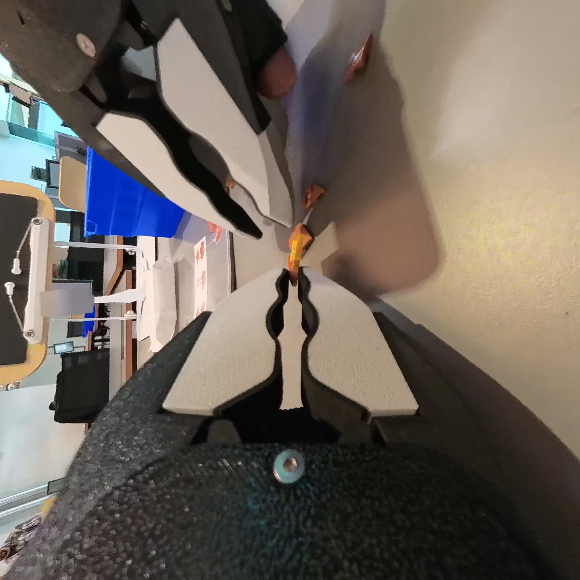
the yellow corner plate seen at (296, 250) / the small orange block seen at (293, 273) distance: 1.1 cm.
depth reading for the yellow corner plate seen at (296, 250): 12.5 cm.
the spot at pixel (239, 342) to the spot at pixel (204, 75) dist: 9.8 cm.
